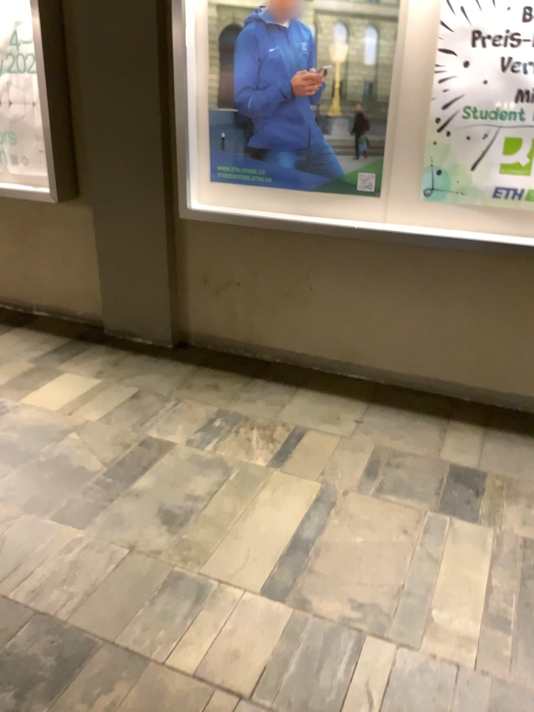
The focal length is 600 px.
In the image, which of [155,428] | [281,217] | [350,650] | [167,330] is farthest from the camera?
[167,330]

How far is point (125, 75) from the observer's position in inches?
111

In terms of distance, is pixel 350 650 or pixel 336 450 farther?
pixel 336 450

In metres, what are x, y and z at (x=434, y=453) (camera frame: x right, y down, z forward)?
(0.67, 0.42, 2.38)

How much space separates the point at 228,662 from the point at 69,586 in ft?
1.72

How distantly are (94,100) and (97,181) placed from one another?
0.39 m

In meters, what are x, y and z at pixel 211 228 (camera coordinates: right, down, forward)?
(-0.28, -0.61, 3.03)

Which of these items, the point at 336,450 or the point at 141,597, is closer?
the point at 141,597

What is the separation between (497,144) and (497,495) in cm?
134

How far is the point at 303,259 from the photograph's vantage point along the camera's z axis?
2.90m

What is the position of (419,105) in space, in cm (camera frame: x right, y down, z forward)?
(62, -98, 241)

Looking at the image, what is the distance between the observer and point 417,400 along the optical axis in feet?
9.12

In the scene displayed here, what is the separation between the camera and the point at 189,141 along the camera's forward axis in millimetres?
2859

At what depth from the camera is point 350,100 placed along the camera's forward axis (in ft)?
8.20

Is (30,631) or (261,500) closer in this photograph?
(30,631)

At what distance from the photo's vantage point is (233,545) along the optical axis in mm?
1882

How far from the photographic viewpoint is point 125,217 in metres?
3.12

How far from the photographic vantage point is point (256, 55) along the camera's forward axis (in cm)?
259

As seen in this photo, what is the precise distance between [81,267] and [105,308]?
1.03ft

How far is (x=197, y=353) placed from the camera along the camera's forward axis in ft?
10.7

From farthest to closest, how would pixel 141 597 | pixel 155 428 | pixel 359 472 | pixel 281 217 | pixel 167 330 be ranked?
pixel 167 330 > pixel 281 217 > pixel 155 428 > pixel 359 472 > pixel 141 597

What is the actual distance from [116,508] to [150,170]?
5.59 ft

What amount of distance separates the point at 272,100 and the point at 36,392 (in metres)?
1.71
